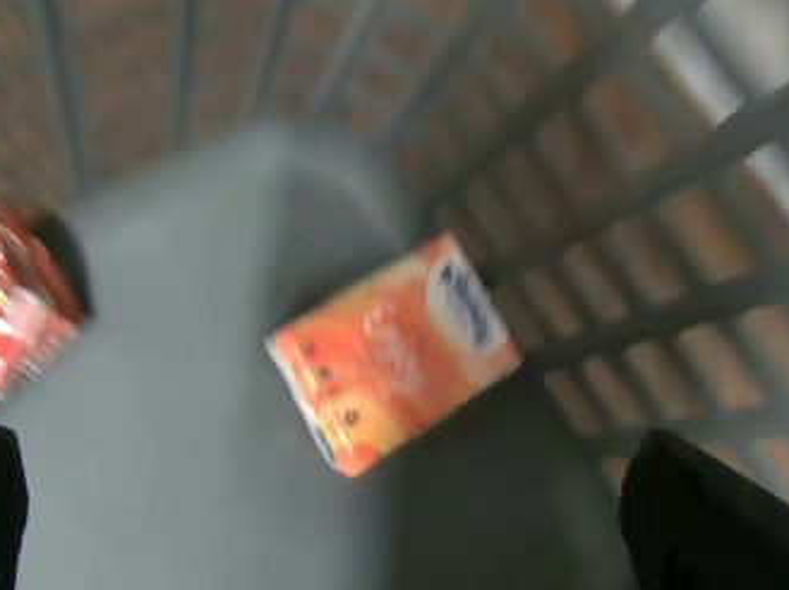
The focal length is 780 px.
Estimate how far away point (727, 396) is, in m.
0.211
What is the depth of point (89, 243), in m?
0.263
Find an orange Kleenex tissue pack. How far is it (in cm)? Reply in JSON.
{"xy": [396, 353], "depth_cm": 25.2}
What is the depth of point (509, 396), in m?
0.281
